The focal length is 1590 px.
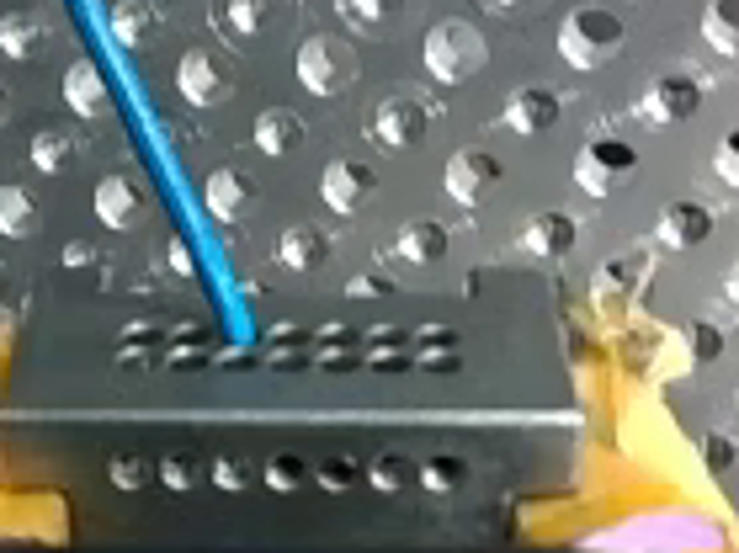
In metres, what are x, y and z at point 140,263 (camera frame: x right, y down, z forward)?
(-0.038, -0.002, 0.265)

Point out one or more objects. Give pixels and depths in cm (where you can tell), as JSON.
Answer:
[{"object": "blue cable", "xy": [98, 34]}, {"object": "grey connector", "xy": [284, 428], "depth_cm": 11.6}]

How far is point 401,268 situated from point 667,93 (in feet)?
0.17

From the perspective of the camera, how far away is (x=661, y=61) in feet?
0.75

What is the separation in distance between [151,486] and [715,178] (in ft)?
0.45

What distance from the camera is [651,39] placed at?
0.747 feet

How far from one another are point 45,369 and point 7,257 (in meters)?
0.15

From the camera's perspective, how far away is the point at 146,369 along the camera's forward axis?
0.12 metres

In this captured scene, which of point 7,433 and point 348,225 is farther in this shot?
point 348,225

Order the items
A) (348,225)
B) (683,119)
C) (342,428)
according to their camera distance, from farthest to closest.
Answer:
(348,225) > (683,119) > (342,428)

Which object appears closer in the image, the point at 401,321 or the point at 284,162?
the point at 401,321

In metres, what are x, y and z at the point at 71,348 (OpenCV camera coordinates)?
(-0.023, 0.006, 0.123)

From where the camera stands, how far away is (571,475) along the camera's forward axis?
11.8 cm

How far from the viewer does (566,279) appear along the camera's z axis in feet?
0.81

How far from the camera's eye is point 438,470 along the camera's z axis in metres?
0.12

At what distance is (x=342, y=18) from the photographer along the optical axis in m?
0.24

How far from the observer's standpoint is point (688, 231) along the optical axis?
241 millimetres
